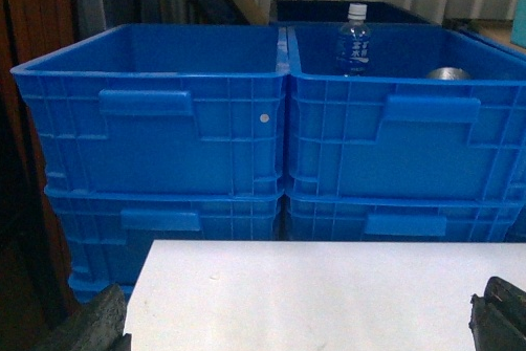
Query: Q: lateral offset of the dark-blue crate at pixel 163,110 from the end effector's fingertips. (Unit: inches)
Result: Should be 4.7 in to the left.
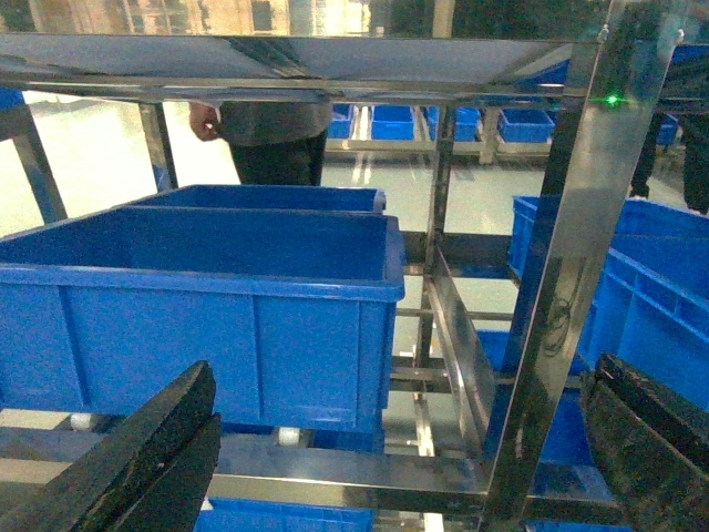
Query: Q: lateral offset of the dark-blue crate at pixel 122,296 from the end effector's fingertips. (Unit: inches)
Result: Should be 9.4 in to the left.
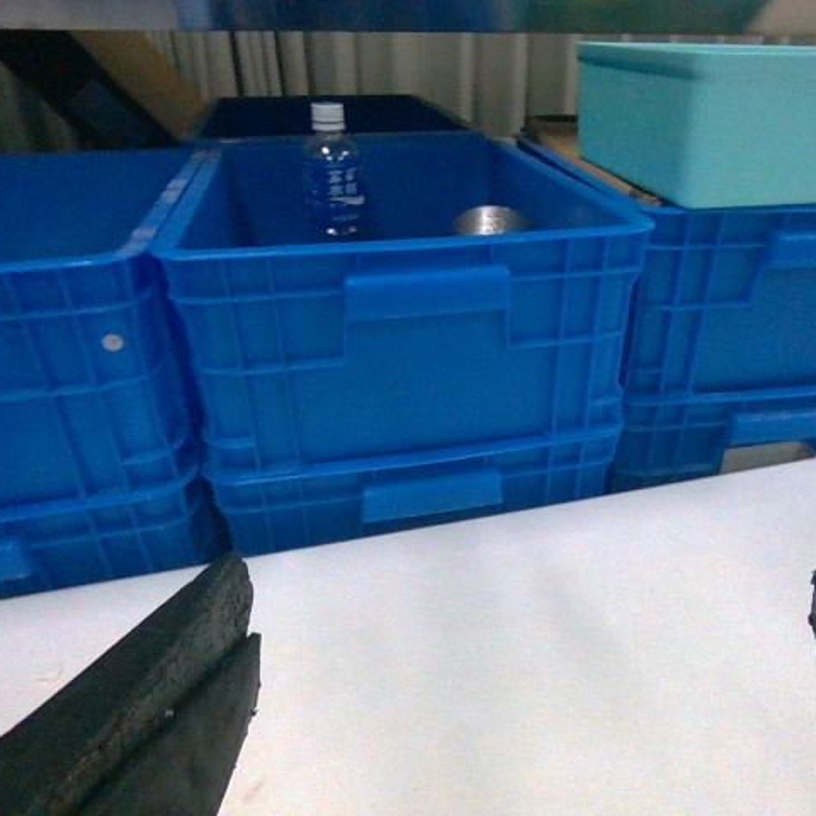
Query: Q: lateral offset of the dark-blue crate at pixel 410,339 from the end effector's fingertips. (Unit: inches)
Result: Should be 2.1 in to the left.
